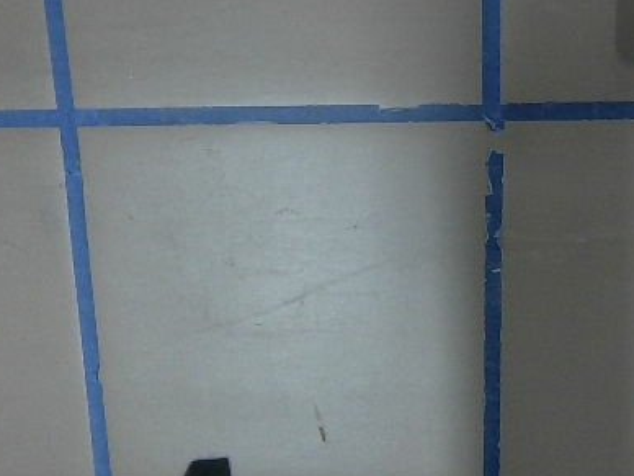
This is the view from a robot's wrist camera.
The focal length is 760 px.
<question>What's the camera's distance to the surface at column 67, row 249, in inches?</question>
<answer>Around 18.4 inches.</answer>
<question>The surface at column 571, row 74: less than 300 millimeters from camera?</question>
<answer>no</answer>
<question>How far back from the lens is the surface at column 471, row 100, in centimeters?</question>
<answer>Close to 41.0 centimeters.</answer>
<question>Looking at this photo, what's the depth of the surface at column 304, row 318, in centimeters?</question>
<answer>45.7 centimeters from the camera.</answer>
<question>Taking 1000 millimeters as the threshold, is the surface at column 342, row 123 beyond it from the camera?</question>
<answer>no</answer>
